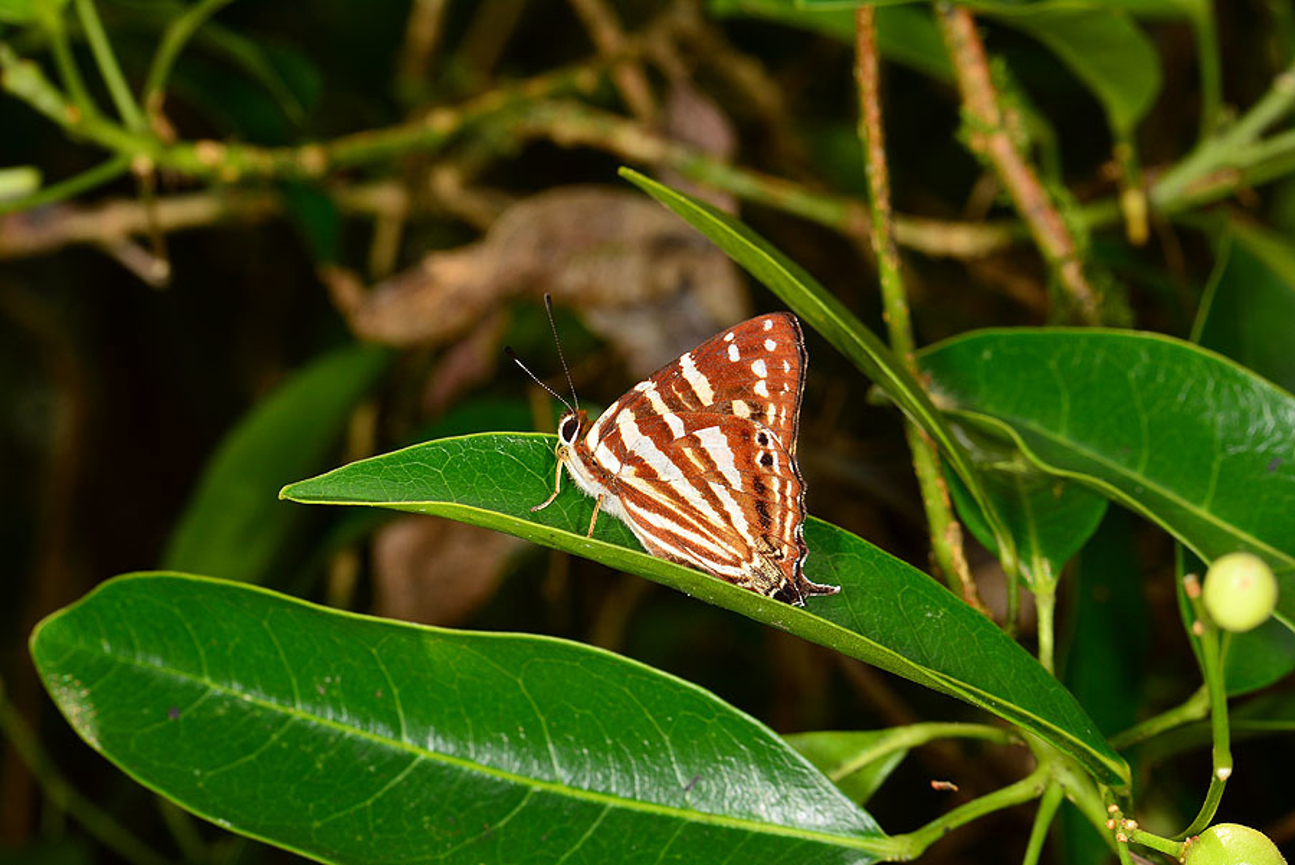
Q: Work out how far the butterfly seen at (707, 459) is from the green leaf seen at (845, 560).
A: 2.2 centimetres.
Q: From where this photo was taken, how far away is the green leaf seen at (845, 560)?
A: 14.3 centimetres.
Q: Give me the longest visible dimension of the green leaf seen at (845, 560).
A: 6.9 centimetres.
